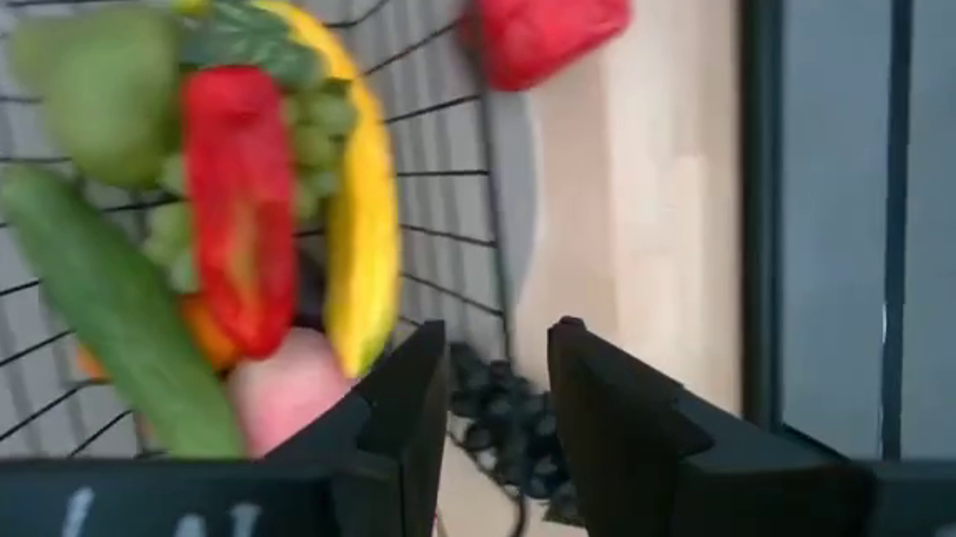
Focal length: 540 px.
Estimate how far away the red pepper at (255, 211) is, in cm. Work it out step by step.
Physical size ≈ 3.2 cm
Edge pixels: (194, 215), (291, 210)
Size in the image = √((291 − 194)² + (215 − 210)²) = 97 px
Depth = focal length × physical size ÷ size in the image = 540 × 3.2 ÷ 97 = 17.8 cm
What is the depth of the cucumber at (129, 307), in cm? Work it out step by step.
Physical size ≈ 3.8 cm
Edge pixels: (82, 343), (163, 282)
Size in the image = √((163 − 82)² + (343 − 282)²) = 101 px
Depth = focal length × physical size ÷ size in the image = 540 × 3.8 ÷ 101 = 20.3 cm
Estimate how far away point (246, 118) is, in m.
0.179
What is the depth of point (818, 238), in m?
0.386
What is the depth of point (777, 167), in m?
0.349
